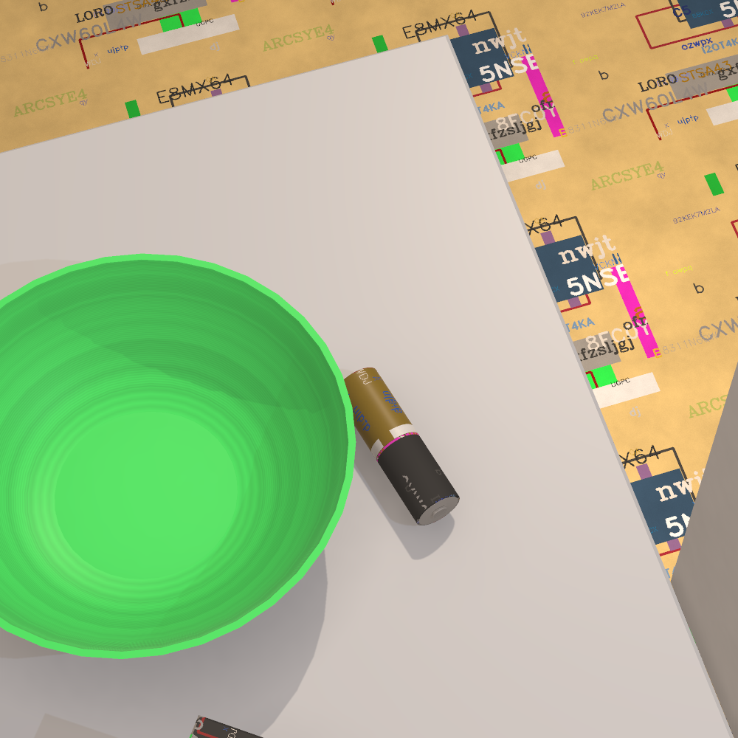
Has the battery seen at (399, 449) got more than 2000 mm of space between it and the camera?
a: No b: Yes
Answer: a
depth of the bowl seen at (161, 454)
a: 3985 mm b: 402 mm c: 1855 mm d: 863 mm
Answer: d
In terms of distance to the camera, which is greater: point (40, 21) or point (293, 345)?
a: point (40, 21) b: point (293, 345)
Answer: a
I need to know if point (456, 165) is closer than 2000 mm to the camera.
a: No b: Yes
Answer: b
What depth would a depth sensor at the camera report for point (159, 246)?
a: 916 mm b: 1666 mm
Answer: a
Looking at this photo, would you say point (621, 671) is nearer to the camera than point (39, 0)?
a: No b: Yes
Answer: b
